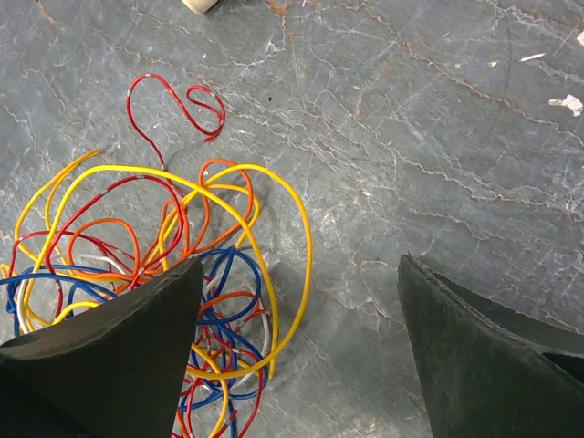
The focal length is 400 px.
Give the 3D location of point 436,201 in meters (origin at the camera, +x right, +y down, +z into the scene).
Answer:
(0.056, -0.007, 0.152)

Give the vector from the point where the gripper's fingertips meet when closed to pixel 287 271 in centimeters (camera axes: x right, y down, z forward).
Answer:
(-0.5, 0.5, 2.4)

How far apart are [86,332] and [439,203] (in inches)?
4.92

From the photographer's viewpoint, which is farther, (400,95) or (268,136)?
(268,136)

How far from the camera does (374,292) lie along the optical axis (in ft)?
0.52

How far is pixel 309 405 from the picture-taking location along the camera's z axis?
0.534 feet

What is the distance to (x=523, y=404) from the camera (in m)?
0.06

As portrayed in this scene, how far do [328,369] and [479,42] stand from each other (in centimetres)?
14.4

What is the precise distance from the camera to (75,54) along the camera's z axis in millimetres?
252

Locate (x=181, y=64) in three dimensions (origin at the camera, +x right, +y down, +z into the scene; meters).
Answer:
(-0.060, -0.083, 0.214)

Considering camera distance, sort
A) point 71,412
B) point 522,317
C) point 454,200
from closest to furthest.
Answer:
point 71,412 < point 522,317 < point 454,200

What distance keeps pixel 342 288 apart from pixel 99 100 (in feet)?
0.60

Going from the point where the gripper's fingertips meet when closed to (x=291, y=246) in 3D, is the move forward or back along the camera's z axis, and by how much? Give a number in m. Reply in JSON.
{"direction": "forward", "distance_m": 0.025}

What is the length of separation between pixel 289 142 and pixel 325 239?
4.8 cm

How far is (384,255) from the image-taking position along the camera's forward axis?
0.16 meters

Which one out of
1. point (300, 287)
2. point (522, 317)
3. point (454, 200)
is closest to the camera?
point (522, 317)

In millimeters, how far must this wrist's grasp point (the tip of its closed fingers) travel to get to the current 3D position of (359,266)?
27

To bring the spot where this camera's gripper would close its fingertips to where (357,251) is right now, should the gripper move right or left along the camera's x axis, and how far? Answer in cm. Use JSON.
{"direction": "right", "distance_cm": 2.4}

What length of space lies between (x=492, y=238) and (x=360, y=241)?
0.162ft

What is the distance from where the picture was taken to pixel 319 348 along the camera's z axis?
16.4 centimetres

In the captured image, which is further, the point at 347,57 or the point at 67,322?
the point at 347,57

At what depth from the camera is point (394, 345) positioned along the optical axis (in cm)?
15.2

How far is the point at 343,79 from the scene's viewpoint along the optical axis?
174mm

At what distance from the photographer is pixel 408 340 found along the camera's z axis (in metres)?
0.15

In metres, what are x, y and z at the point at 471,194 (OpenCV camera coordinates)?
(0.068, -0.009, 0.147)

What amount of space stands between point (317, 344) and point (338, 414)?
0.03 meters

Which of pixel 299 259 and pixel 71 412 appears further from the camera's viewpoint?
pixel 299 259
